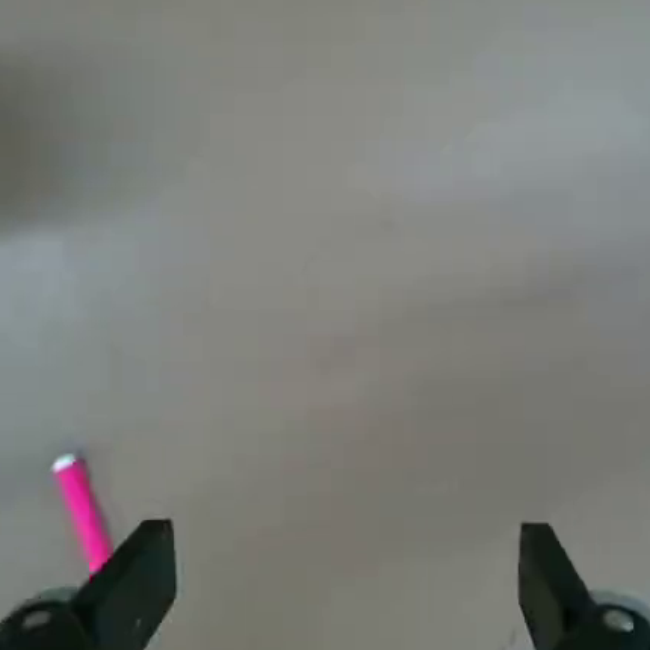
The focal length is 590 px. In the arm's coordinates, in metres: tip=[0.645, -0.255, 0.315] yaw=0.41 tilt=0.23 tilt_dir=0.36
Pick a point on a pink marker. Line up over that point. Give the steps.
Pink marker: at (68, 469)
Going straight down, the gripper lands at: (284, 351)
Offset right in the image ≈ -0.160 m
Offset up in the image ≈ -0.081 m
Image right, in the arm's axes = (cos(yaw), sin(yaw)) = (cos(0.41), sin(0.41)) = (0.917, 0.399)
Image up, in the arm's axes = (-sin(yaw), cos(yaw)) = (-0.399, 0.917)
Move = offset right · image right + offset up · image up = -0.160 · (0.917, 0.399) + (-0.081) · (-0.399, 0.917) = (-0.114, -0.138) m
Target = tip + move = (0.645, -0.255) + (-0.114, -0.138) = (0.531, -0.393) m
Length of the move = √((-0.114)² + (-0.138)²) = 0.179 m
Lined up before the move (within 0.02 m)? 0.179 ≥ 0.02, so no
